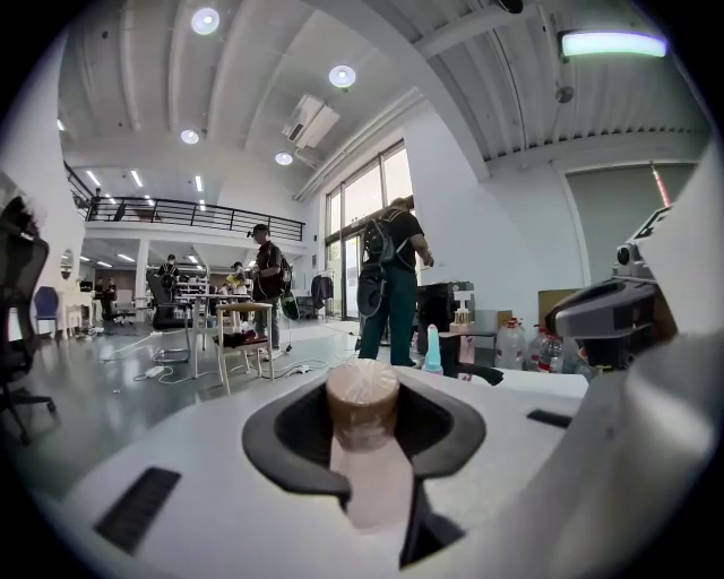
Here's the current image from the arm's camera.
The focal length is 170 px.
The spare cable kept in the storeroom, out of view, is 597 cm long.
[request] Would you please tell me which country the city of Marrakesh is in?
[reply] Marrakesh is in Morocco.
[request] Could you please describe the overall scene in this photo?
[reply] This is a wide fisheye view of a bright, high-ceilinged workspace with white walls, tall windows and an upper level behind a black railing. Several people are standing around the room, some wearing equipment on their backs, among chairs, tables and loose cables. In the foreground is a pale surface with a black gripper.
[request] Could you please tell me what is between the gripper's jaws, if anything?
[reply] A round, tan-brown object that looks wrapped in clear film is between the black jaws.
[request] Now find how far pixel column 500, row 259 is from the bottle at column 432, row 353. Answer in a sentence.
[reply] They're about 2.54 m apart.
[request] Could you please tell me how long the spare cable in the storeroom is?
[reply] 597 cm
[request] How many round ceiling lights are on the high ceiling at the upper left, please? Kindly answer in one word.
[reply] Four
